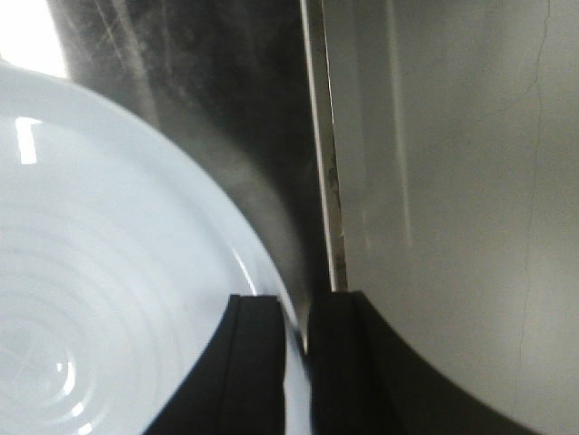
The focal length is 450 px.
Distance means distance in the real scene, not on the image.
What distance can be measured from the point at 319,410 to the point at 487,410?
26 millimetres

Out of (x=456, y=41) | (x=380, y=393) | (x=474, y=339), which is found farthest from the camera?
(x=474, y=339)

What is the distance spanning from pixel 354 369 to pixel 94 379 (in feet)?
0.299

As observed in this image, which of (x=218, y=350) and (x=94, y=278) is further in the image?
(x=94, y=278)

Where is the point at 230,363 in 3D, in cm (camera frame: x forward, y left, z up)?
(8.5, 1.1, -2.7)

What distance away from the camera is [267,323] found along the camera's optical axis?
98mm

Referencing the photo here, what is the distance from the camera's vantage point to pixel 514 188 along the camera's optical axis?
2.828 feet

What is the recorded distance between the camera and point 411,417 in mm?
69

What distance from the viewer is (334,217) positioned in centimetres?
13.0

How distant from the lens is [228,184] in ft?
0.426

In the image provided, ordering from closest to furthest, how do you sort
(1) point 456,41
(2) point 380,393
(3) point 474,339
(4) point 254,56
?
(2) point 380,393 < (4) point 254,56 < (1) point 456,41 < (3) point 474,339

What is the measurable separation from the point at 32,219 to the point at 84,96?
0.039 meters

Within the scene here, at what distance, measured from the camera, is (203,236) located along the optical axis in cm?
13.1

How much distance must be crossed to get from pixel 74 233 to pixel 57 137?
2.8cm

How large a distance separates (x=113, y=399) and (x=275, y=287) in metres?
0.063

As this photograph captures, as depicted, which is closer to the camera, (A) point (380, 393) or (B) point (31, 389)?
(A) point (380, 393)

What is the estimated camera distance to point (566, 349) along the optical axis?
2.893 feet

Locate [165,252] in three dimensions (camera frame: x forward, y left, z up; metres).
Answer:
(0.132, 0.036, -0.010)

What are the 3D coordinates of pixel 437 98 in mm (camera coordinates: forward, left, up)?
(864, -285, 229)

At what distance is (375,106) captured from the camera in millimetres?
881

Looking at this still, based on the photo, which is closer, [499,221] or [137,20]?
[137,20]

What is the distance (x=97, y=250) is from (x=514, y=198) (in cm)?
87.6

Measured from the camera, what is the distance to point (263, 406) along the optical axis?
7.5 cm
